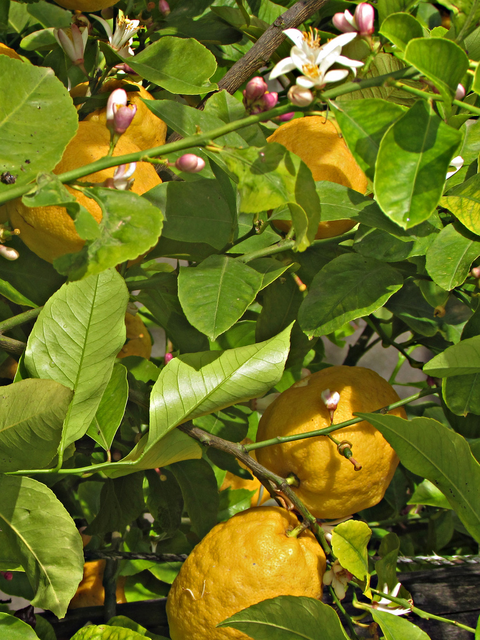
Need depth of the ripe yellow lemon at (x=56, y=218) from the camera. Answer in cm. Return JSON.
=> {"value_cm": 43}
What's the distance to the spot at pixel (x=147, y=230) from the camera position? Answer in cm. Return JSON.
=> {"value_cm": 36}
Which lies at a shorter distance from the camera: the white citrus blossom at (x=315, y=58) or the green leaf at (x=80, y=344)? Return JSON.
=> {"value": "white citrus blossom"}
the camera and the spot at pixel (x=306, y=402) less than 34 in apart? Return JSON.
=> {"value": true}
